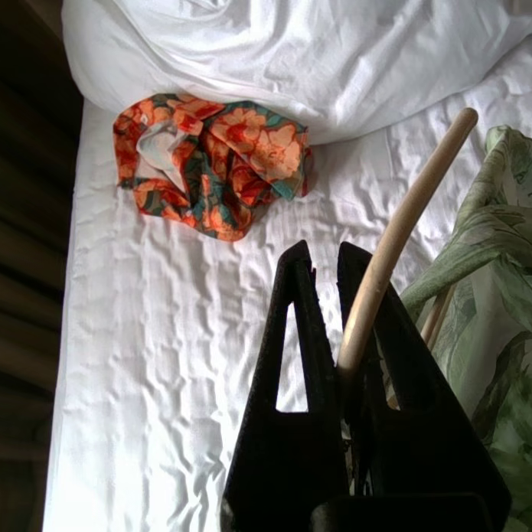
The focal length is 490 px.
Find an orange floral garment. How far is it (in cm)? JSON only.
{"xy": [211, 158], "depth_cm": 81.1}
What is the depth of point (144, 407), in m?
0.81
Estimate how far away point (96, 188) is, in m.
1.06
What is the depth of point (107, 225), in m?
1.00
